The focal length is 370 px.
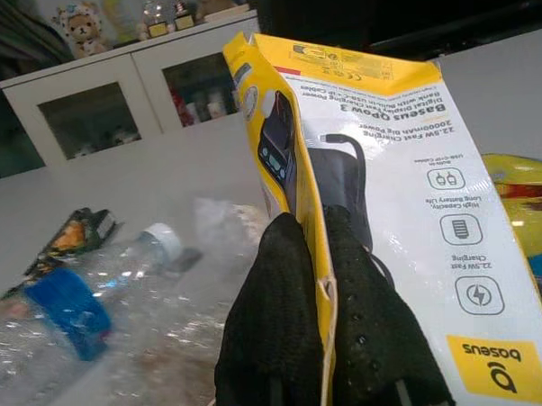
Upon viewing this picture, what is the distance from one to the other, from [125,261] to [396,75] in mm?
187

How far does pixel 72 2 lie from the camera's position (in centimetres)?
117.0

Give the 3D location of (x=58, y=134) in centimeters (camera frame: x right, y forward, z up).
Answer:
(-62.3, 107.6, 20.1)

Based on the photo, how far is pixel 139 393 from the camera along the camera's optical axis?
18.1 cm

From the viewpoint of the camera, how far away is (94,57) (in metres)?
0.985

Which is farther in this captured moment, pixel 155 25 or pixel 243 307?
pixel 155 25

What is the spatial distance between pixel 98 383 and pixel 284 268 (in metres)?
0.173

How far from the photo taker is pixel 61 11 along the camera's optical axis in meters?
1.152

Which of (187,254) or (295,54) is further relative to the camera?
(187,254)

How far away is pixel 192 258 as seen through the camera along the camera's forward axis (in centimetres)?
26.3

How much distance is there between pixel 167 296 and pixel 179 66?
0.948 meters

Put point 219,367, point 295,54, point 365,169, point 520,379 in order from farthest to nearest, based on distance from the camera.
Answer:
point 295,54, point 365,169, point 520,379, point 219,367

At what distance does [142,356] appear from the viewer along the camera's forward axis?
0.197m

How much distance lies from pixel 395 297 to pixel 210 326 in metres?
0.157

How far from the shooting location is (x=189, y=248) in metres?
0.292

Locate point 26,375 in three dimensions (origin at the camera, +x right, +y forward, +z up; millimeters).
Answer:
(-140, 210, -99)

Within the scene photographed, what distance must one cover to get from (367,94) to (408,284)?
4.13 inches

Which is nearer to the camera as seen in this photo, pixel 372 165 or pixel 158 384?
pixel 372 165

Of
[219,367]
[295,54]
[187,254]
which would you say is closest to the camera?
[219,367]

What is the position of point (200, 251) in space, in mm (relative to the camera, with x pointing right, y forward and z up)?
(-52, 270, -36)

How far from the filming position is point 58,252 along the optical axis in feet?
0.977

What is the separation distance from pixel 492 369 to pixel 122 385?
17.0cm

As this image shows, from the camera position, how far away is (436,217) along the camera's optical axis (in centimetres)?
12.1
